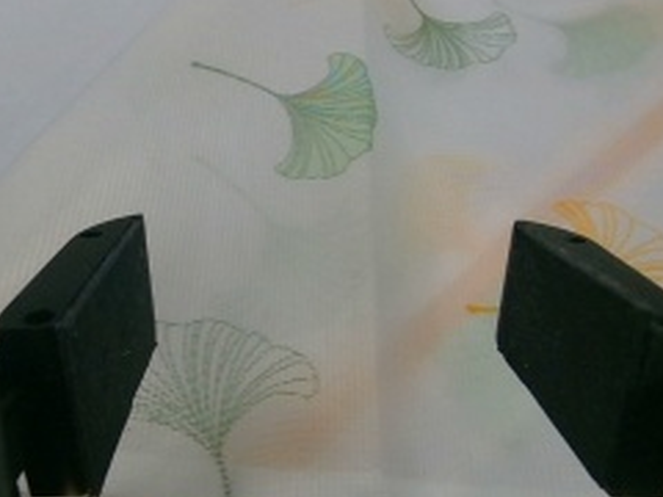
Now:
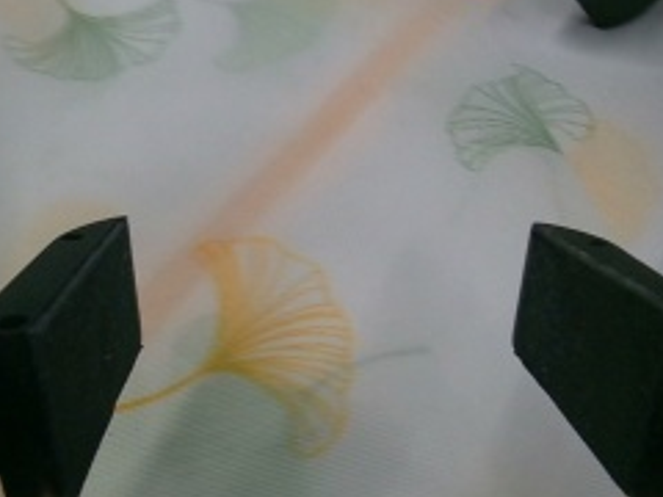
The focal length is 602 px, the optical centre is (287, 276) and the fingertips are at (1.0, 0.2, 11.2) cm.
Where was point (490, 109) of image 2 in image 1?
out of view
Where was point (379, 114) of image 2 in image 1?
out of view
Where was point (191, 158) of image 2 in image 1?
[540, 138]
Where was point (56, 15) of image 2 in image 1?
[413, 16]
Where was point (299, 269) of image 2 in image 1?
[645, 232]
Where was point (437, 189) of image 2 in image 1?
out of view
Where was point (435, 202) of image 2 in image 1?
out of view
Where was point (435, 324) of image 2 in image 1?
out of view
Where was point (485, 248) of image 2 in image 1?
out of view
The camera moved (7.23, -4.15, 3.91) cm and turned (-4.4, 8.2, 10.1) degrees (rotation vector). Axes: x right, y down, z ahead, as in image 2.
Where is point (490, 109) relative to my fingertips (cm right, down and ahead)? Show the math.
Same point in image 1: out of view, so can't triangulate
Estimated depth ≈ 17.6 cm
Right of the camera = (x − centre x) × depth ÷ focal length = (490 − 287) × 17.6 ÷ 602 = 5.9 cm
Down from the camera = (y − centre y) × depth ÷ focal length = (109 − 276) × 17.6 ÷ 602 = -4.9 cm
From the fingertips = (right, down, depth) − fingertips = (5.9, -4.9, 17.6) − (1.0, 0.2, 11.2) = (4.9, -5.1, 6.4) cm
Would the fingertips close on that exact spot? no
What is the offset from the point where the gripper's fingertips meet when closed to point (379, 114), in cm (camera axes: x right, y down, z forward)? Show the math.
Same point in image 1: out of view, so can't triangulate
Estimated depth ≈ 17.4 cm
Right of the camera = (x − centre x) × depth ÷ focal length = (379 − 287) × 17.4 ÷ 602 = 2.7 cm
Down from the camera = (y − centre y) × depth ÷ focal length = (114 − 276) × 17.4 ÷ 602 = -4.7 cm
From the fingertips = (right, down, depth) − fingertips = (2.7, -4.7, 17.4) − (1.0, 0.2, 11.2) = (1.7, -4.9, 6.2) cm
Would the fingertips close on that exact spot? no
